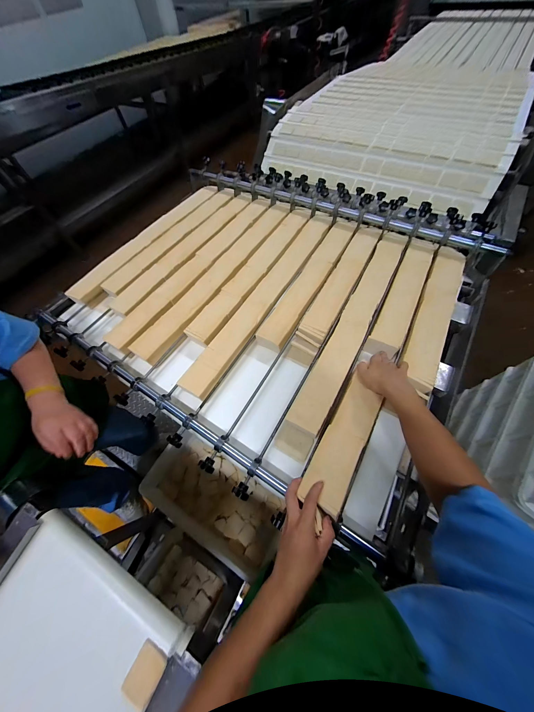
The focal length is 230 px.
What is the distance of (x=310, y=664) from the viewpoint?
21.2 centimetres

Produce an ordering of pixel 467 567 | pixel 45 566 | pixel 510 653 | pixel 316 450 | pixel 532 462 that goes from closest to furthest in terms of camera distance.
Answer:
pixel 510 653 → pixel 467 567 → pixel 316 450 → pixel 45 566 → pixel 532 462

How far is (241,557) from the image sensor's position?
1.005m

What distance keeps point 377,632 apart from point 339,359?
43.6 centimetres

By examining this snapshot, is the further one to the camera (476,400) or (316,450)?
(476,400)

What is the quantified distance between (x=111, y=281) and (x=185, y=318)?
33.0 cm

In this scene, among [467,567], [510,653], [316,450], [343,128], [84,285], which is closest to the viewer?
[510,653]

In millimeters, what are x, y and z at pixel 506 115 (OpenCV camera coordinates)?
(1113, -1114, 1076)

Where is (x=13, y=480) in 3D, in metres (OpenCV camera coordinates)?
(-0.633, 0.311, 0.579)

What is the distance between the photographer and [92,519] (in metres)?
1.231

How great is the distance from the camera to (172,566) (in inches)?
46.69

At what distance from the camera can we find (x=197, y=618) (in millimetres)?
1086

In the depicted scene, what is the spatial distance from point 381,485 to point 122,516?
131.2 cm

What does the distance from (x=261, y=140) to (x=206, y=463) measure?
5.583 feet

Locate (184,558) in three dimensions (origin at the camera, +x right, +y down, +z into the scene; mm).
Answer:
(-430, 1054, 1205)

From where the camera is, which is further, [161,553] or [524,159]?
[161,553]

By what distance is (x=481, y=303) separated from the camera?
2.177 feet

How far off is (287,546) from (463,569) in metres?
0.216

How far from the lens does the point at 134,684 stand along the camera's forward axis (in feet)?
1.324

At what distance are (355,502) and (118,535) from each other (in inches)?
44.37

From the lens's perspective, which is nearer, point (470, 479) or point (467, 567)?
point (467, 567)

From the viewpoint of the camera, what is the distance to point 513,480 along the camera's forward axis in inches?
24.98

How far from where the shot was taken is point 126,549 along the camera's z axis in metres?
1.171
